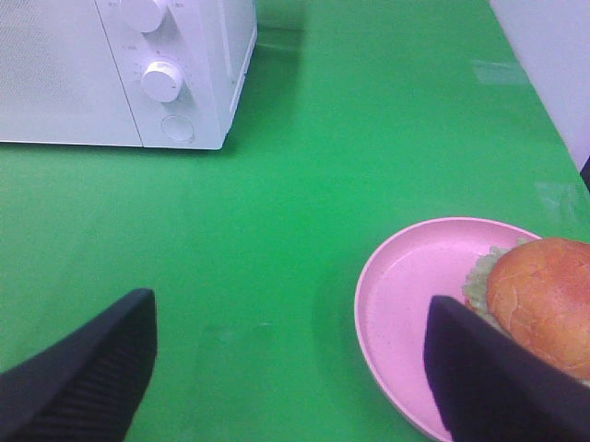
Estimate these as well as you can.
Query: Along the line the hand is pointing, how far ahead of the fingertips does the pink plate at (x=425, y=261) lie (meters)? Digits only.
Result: 0.270
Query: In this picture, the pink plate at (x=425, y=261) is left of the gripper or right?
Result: right
